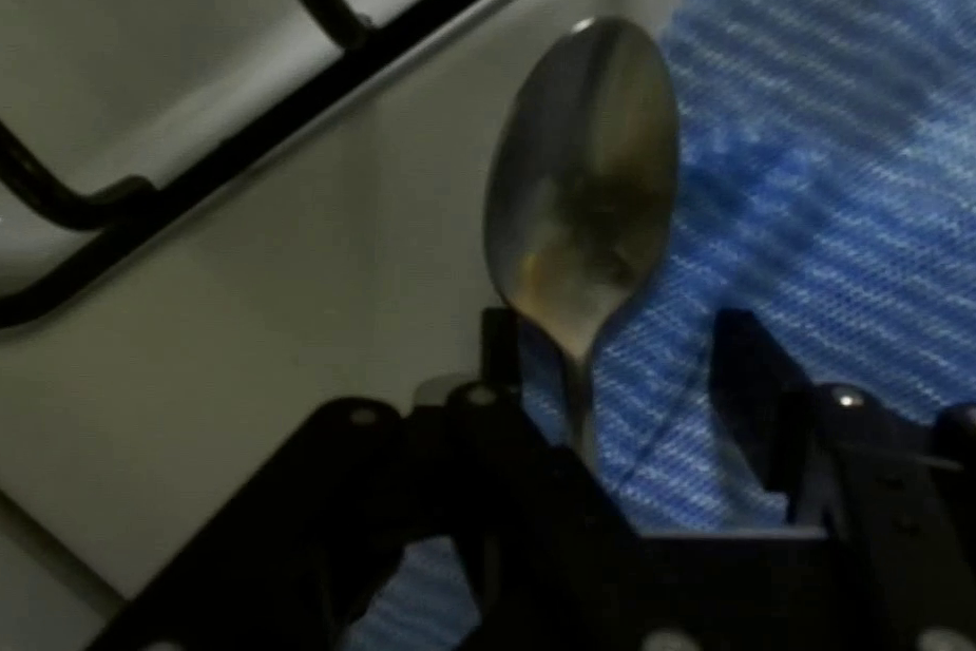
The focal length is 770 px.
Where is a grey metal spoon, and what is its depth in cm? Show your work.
Position in the image: (582, 217)
Edge pixels: (486, 215), (662, 257)
Size in the image = √((662 - 486)² + (257 - 215)²) = 181 px
Actual size ≈ 3.6 cm
Distance = focal length × actual size / size in the image = 770 × 3.6 / 181 = 15.3 cm
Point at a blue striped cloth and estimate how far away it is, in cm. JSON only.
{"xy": [900, 238], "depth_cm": 15.9}
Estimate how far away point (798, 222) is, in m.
0.159
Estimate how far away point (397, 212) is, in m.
0.164
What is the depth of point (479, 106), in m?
0.158
